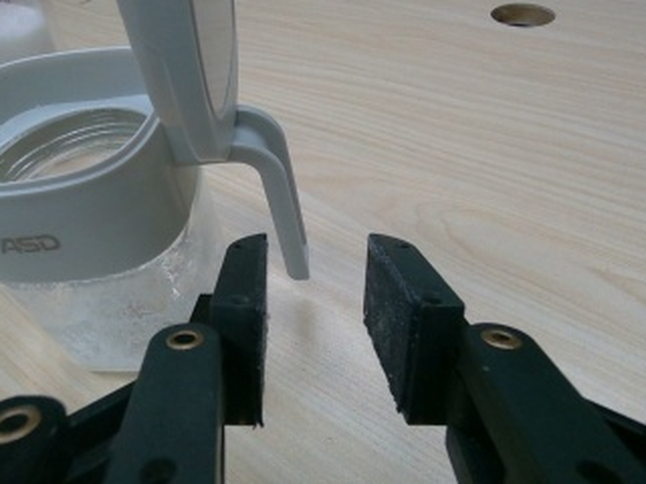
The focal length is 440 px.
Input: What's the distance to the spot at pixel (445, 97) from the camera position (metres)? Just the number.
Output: 0.308
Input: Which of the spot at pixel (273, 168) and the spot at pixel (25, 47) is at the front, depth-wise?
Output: spot at pixel (273, 168)
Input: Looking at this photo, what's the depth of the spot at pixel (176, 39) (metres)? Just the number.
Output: 0.078
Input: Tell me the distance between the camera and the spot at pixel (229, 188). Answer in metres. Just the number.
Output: 0.252
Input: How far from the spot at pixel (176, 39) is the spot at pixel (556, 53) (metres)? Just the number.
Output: 0.345
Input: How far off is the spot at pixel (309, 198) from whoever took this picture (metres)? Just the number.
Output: 0.244
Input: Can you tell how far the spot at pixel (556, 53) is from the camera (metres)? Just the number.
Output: 0.341
